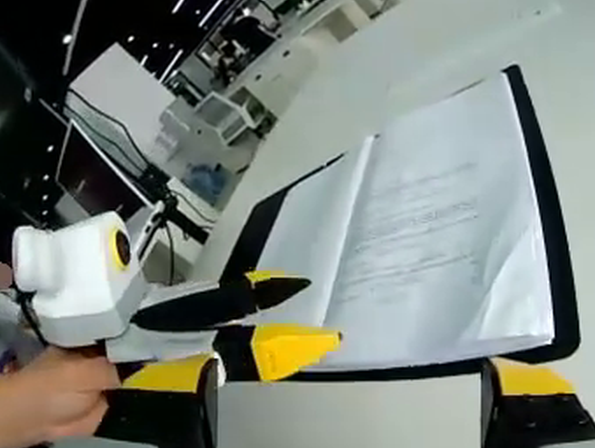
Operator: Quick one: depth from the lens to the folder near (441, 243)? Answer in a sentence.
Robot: I'd estimate 10.2 inches.
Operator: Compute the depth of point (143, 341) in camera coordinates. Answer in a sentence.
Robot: I'd estimate 7.9 inches.
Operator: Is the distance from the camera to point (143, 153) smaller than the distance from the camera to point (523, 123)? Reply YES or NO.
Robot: NO
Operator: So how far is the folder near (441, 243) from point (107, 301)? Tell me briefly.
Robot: About 8.9 inches.
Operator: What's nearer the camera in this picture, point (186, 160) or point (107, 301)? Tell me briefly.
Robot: Looks like point (107, 301).
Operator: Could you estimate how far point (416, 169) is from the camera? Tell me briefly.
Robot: 13.3 inches, roughly.
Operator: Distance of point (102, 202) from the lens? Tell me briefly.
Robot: Around 30.3 inches.
